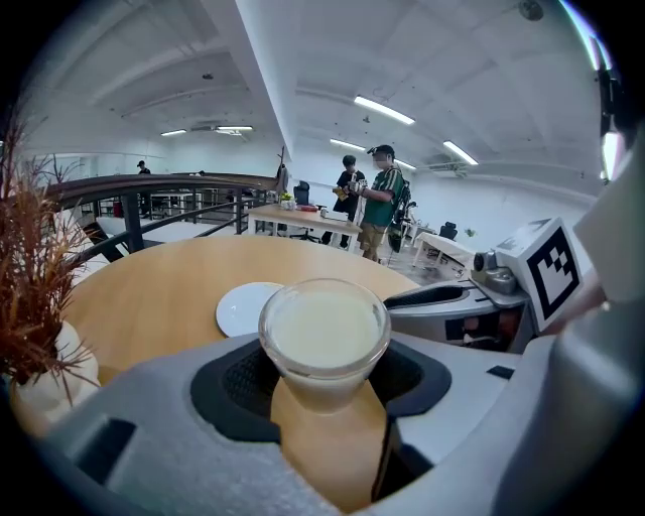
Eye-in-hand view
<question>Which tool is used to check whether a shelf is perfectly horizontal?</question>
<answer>A spirit level.</answer>
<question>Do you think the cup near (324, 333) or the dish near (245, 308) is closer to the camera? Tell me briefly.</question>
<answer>the cup</answer>
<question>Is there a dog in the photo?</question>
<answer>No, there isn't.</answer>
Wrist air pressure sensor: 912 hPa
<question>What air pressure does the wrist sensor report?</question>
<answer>The wrist sensor reports an air pressure of 912 hPa.</answer>
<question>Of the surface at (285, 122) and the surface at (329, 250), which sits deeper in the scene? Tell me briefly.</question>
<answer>It would be the surface at (285, 122).</answer>
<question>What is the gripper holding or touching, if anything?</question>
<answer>It has a clear glass of pale, milky liquid between its jaws.</answer>
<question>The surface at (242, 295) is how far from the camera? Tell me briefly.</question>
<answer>The camera is 10.2 inches from the surface at (242, 295).</answer>
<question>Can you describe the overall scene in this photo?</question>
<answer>A gripper is at a round wooden table in a large, white-walled room with strip lights on the ceiling. A glass of pale liquid, a white plate and a reddish-brown plant in a white pot are nearby. In the background, people stand near other tables and a dark railing.</answer>
